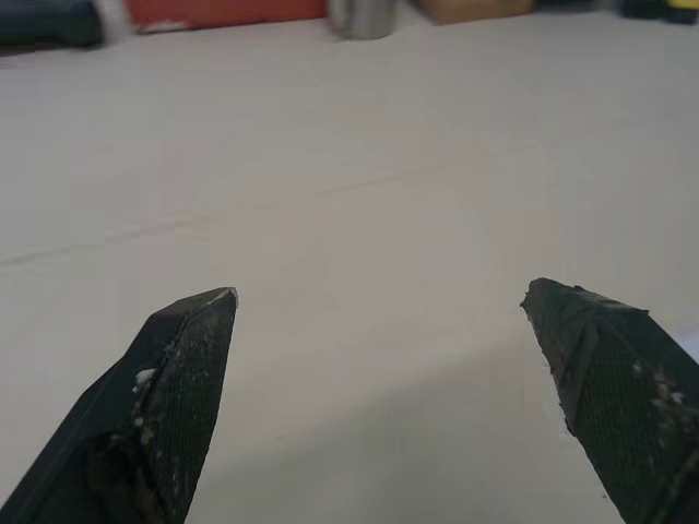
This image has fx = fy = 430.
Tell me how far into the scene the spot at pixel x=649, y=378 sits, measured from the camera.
2.5 inches

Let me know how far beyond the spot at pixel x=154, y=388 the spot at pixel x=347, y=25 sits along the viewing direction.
14.6 inches

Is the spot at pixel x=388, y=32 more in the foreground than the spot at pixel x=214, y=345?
No

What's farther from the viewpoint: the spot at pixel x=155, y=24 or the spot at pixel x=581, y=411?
The spot at pixel x=155, y=24

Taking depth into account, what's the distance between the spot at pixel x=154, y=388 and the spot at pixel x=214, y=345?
1.0 inches

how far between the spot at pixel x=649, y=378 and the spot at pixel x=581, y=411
0.8 inches

